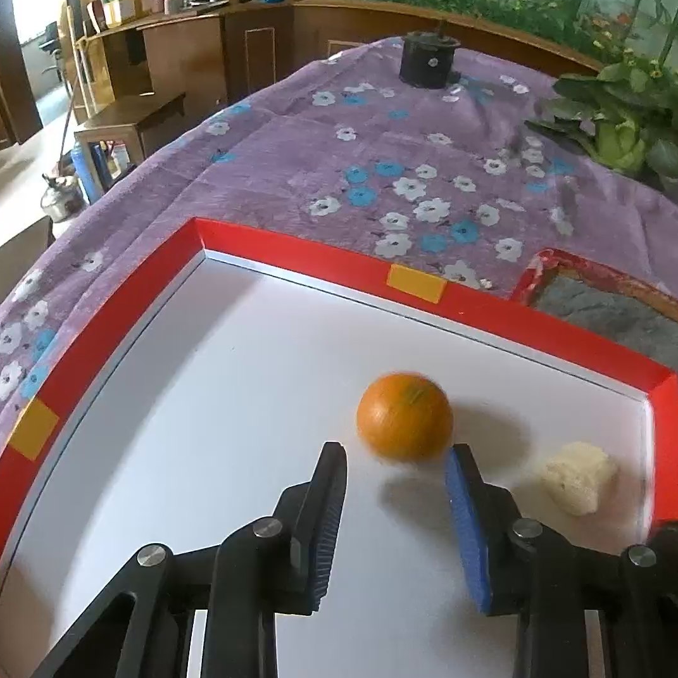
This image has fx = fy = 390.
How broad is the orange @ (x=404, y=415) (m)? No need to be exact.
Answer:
0.03 meters.
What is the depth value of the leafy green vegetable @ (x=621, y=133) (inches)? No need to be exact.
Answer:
11 inches.
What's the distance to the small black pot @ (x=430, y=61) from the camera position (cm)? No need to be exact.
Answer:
34 centimeters.
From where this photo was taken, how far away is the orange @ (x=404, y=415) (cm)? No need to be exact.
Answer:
12 centimeters.
